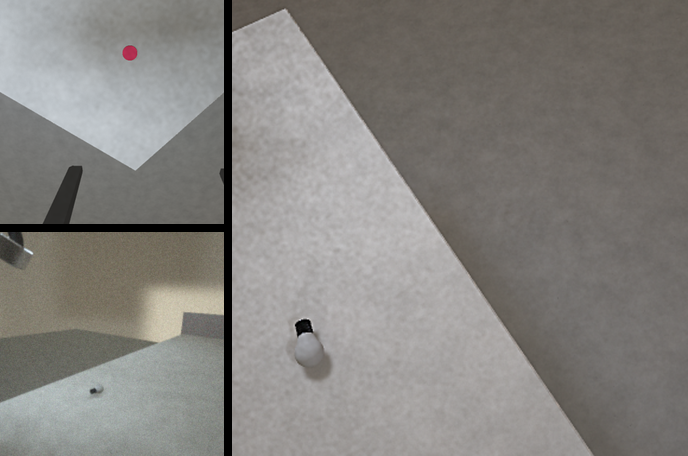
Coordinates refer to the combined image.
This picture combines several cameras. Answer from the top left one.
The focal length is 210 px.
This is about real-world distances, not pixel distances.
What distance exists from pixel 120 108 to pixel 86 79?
0.233 ft

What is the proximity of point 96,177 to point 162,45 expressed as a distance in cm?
138.5

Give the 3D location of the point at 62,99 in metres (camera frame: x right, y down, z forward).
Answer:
(-0.078, -0.020, 0.338)

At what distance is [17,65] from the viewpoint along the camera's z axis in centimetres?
31.5

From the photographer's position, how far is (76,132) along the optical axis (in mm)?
370

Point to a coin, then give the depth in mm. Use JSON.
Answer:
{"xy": [129, 53], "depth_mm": 288}

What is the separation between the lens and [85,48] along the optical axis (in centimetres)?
29.2

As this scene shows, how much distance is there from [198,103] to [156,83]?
0.076 meters

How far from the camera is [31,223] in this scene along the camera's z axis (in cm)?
188.6

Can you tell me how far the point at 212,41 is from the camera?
27.2 cm

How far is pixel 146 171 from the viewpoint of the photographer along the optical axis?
4.803ft

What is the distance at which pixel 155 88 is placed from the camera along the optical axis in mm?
314

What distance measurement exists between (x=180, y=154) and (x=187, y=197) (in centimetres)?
44.7

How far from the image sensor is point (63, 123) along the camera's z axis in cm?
36.2

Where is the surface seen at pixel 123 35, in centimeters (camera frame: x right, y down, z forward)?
(1.6, -10.3, 27.9)
